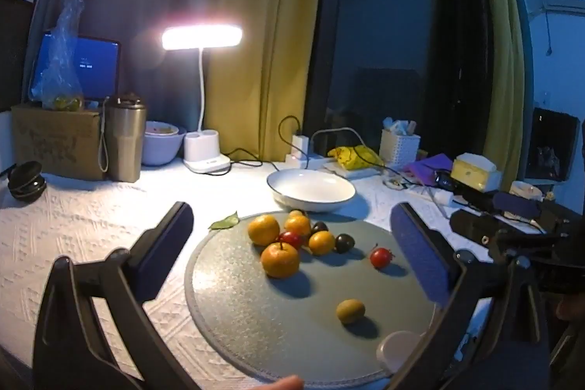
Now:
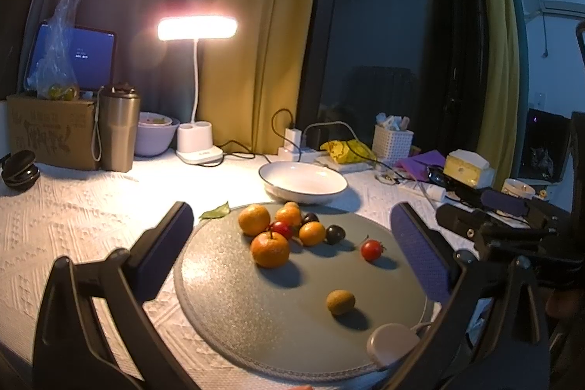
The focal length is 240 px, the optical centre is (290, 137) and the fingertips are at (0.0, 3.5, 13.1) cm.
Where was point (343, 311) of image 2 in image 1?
[352, 320]
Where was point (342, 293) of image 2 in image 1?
[352, 302]
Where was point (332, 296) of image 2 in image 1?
[342, 305]
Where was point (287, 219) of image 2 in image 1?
[296, 229]
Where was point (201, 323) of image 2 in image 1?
[212, 334]
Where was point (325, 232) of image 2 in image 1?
[335, 241]
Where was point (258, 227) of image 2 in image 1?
[268, 237]
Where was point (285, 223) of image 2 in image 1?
[295, 233]
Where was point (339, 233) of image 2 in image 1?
[348, 241]
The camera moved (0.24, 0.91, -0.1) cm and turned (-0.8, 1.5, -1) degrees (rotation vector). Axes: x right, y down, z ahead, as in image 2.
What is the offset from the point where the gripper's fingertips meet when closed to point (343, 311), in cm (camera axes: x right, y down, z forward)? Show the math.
Same point in image 1: (352, 320)
Lens distortion: too large to triangulate
Estimated depth ≈ 17.7 cm
Right of the camera ≈ 4.9 cm
Down from the camera ≈ 16.3 cm
From the fingertips = (right, down, depth) - fingertips = (4.9, 16.3, 17.7) - (0.0, 3.5, 13.1) = (4.9, 12.8, 4.6) cm
Between the fingers? no
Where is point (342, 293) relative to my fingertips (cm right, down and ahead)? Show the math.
Same point in image 1: (352, 302)
Lens distortion: too large to triangulate
Estimated depth ≈ 18.7 cm
Right of the camera ≈ 4.9 cm
Down from the camera ≈ 14.7 cm
From the fingertips = (right, down, depth) - fingertips = (4.9, 14.7, 18.7) - (0.0, 3.5, 13.1) = (4.9, 11.2, 5.6) cm
Between the fingers? no
